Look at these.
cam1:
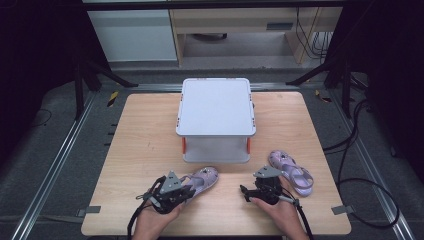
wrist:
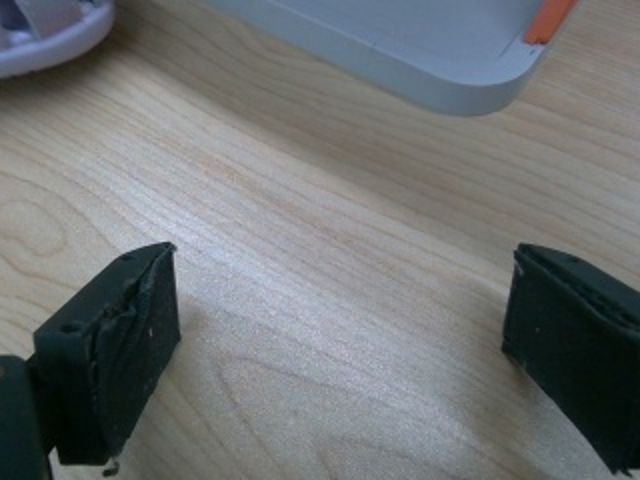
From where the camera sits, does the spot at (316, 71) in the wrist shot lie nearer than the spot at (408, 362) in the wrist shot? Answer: No
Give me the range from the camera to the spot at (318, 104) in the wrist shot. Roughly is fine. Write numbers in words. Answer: Fourteen centimetres
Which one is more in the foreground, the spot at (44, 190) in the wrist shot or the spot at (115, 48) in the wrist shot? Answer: The spot at (44, 190) in the wrist shot
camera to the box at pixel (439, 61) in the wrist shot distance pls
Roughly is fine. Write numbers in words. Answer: Thirteen centimetres
